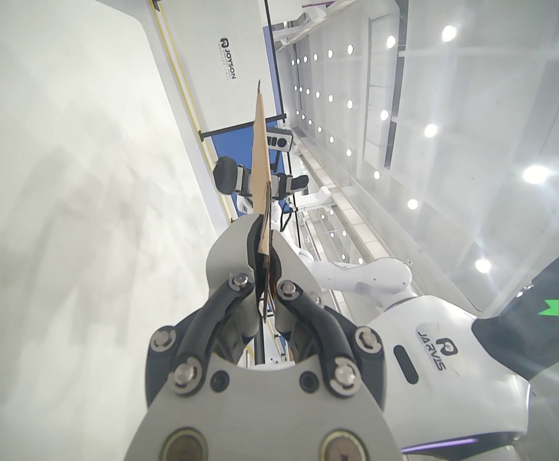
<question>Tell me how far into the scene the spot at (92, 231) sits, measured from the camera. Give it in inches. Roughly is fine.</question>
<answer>About 9 in from the camera.</answer>
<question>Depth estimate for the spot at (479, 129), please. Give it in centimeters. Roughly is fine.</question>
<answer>It's roughly 273 cm from the lens.</answer>
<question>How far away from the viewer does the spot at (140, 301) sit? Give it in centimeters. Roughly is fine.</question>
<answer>I'd estimate 28 cm.</answer>
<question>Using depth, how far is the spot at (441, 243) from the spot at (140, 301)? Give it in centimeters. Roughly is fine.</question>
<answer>The distance is about 493 cm.</answer>
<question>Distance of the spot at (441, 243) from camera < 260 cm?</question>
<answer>No.</answer>
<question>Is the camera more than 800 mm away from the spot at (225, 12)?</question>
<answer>Yes.</answer>
